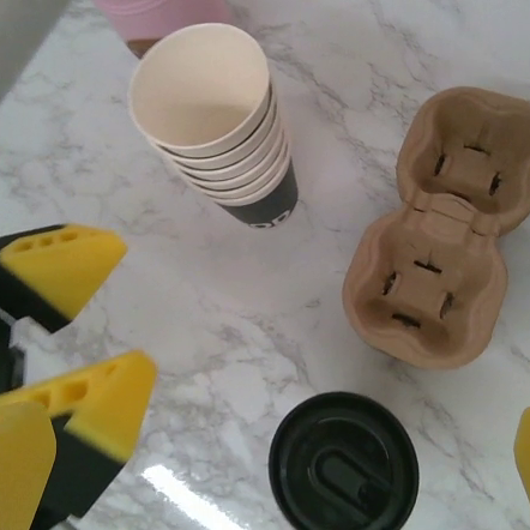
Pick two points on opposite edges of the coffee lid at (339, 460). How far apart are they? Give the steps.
True size ≈ 8.7 cm
Edges: (269, 460), (416, 460)
Size in the image = 416 − 269 = 147 px
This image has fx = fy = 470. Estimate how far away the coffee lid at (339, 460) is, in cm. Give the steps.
Distance from the camera = focal length × true size / size in the image = 470 × 8.7 / 147 = 27.8 cm
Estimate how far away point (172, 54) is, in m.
0.298
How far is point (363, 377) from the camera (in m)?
0.397
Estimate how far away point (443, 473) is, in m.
0.364
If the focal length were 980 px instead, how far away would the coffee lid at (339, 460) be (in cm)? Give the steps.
Distance from the camera = focal length × true size / size in the image = 980 × 8.7 / 147 = 58.0 cm
